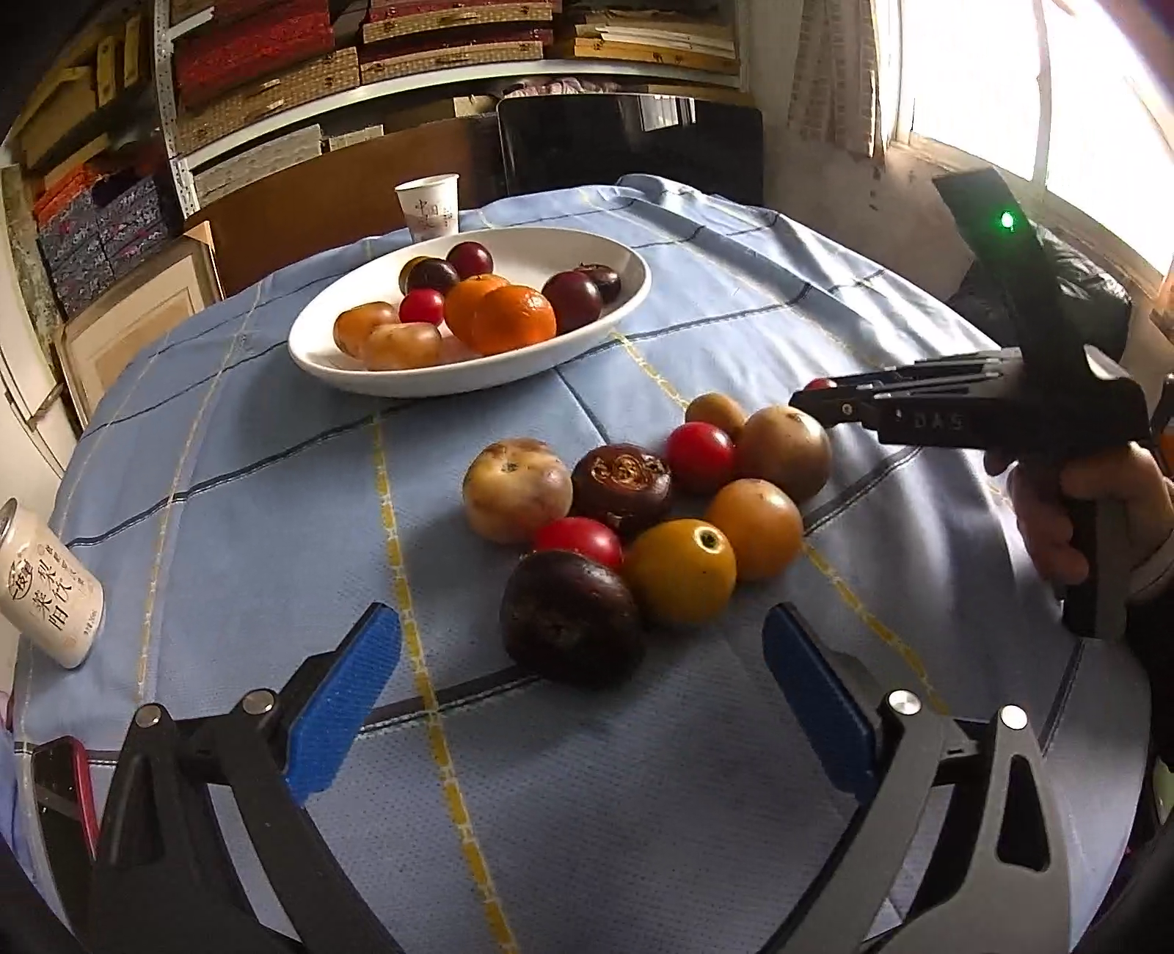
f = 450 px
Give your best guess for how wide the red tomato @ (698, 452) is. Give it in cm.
2.8cm
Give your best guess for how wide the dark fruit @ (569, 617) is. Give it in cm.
4.2cm
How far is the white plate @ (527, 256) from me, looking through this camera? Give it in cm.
36.3cm
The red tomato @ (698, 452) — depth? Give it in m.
0.178m
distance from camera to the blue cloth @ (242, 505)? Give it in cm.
19.6cm
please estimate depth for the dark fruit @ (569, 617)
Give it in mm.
120mm
